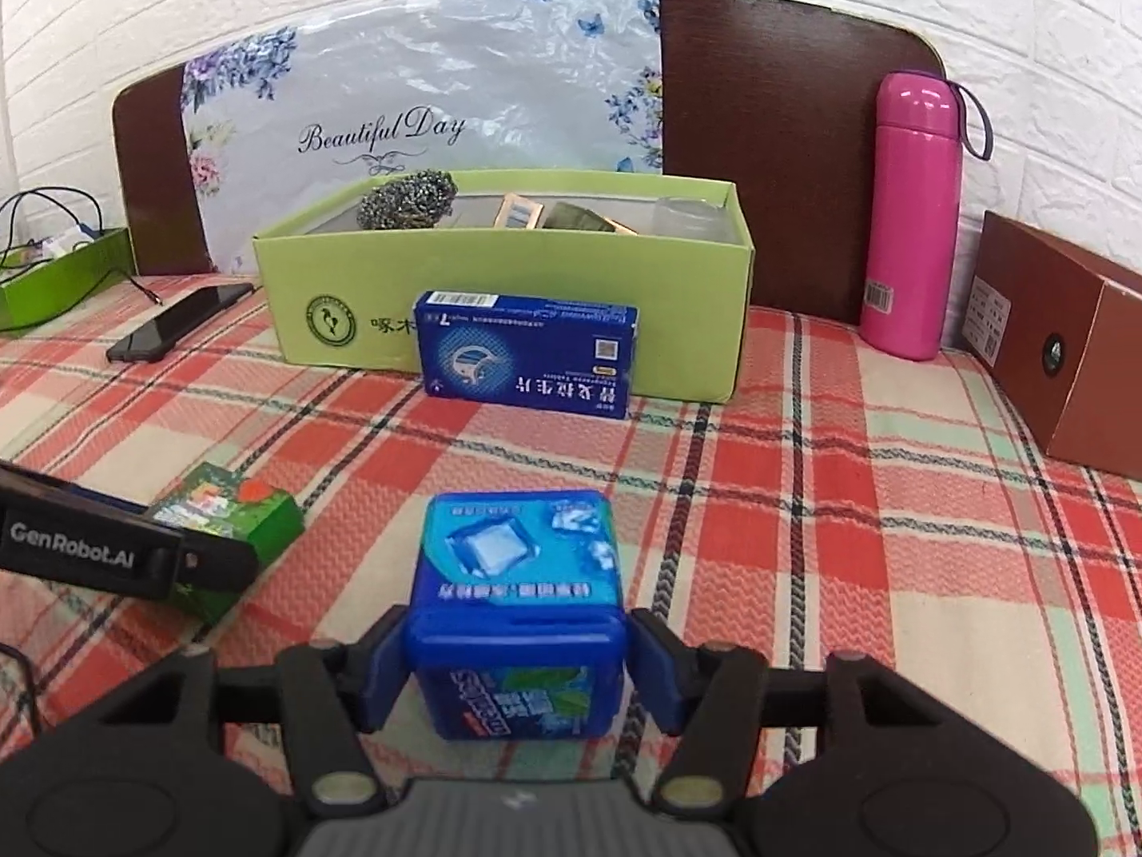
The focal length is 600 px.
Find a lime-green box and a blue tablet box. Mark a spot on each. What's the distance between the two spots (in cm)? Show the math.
Lime-green box: at (340, 288), depth: about 31.5 cm
Blue tablet box: at (514, 627), depth: about 12.0 cm
Offset in the image plane: about 16.8 cm
Depth offset = 31.5 - 12.0 = 19.5 cm
Total distance = sqrt(offset in the image plane^2 + depth offset^2) = sqrt(16.8^2 + 19.5^2) = 25.7 cm
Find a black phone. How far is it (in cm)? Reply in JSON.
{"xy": [167, 328], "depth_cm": 42.1}
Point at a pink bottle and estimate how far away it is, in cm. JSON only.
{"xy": [922, 133], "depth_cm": 26.1}
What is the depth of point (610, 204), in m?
0.390
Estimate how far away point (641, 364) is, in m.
0.299
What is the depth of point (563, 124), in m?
0.393
